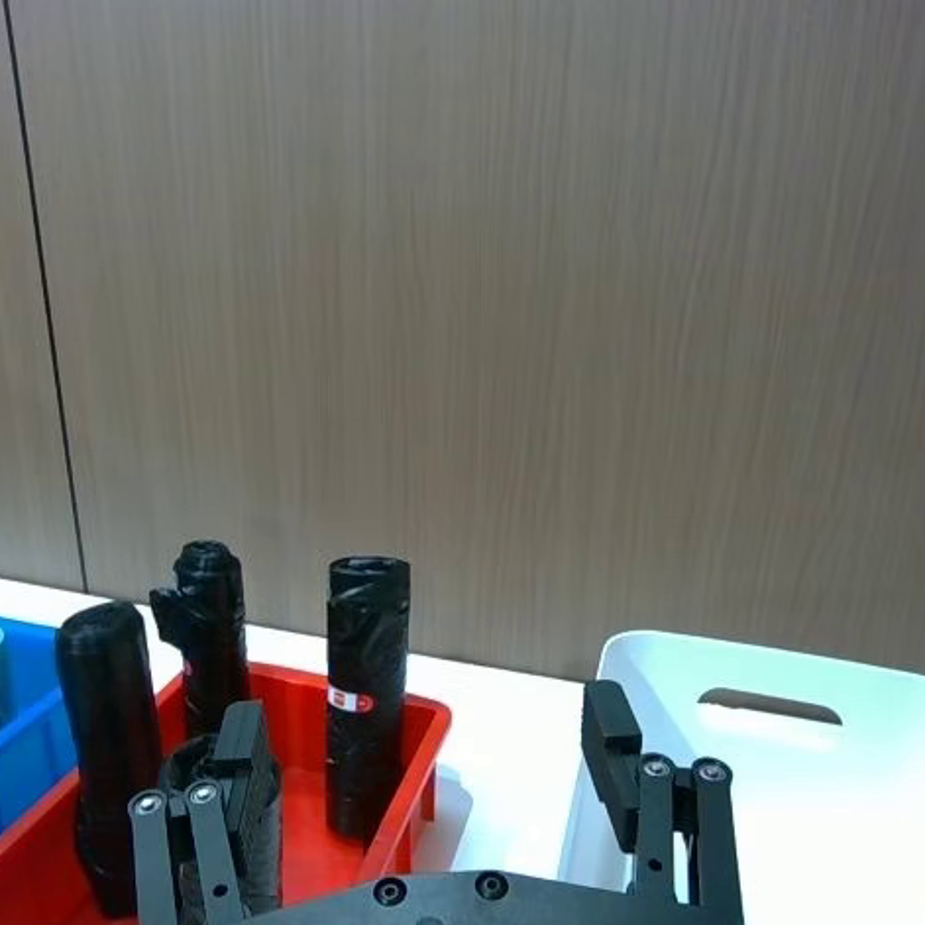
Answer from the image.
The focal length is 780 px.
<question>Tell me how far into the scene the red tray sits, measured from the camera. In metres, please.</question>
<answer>Approx. 0.361 meters</answer>
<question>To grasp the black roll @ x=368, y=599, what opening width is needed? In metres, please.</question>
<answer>Approx. 0.041 meters</answer>
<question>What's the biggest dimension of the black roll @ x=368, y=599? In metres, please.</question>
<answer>Approx. 0.162 meters</answer>
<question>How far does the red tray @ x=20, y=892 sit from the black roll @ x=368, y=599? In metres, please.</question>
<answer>Approx. 0.214 meters</answer>
